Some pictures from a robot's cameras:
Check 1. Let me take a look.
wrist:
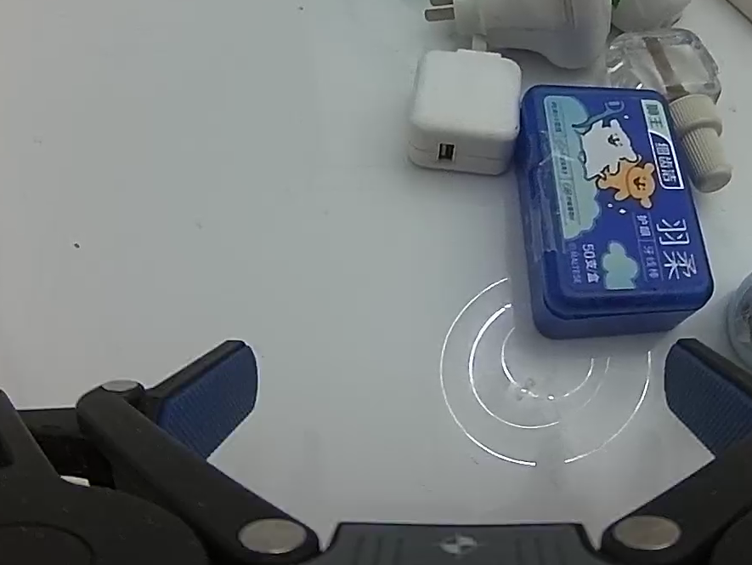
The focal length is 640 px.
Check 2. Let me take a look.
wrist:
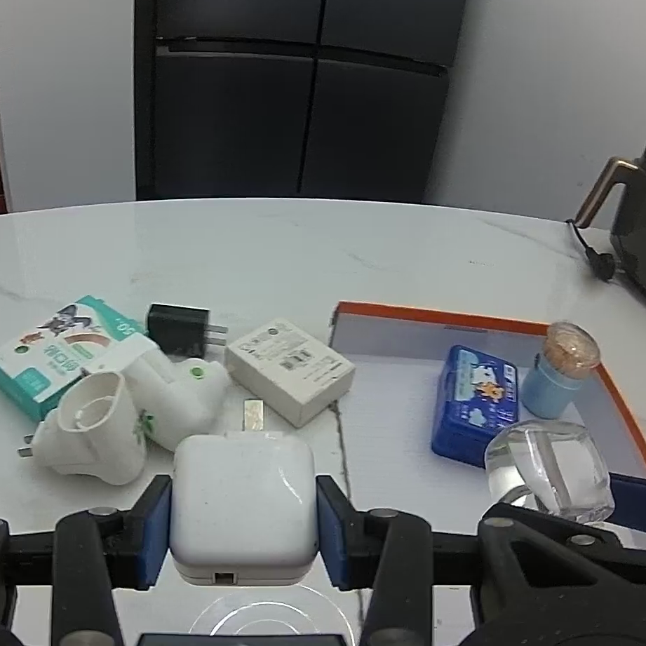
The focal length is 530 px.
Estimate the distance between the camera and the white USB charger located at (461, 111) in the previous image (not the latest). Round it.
About 22 cm.
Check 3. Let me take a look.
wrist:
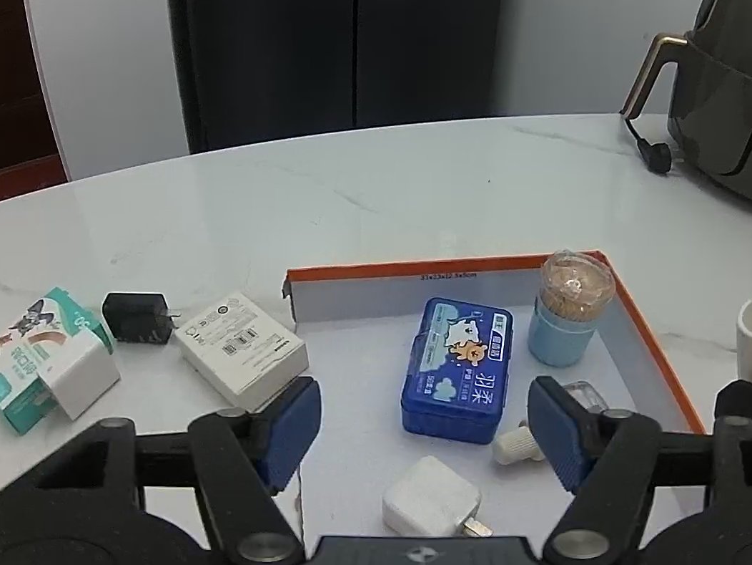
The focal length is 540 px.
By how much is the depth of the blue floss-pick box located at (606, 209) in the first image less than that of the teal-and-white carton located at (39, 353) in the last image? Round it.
8 cm.
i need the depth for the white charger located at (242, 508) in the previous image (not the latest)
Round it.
About 13 cm.
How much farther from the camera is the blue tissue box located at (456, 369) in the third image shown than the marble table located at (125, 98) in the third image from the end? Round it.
5 cm.
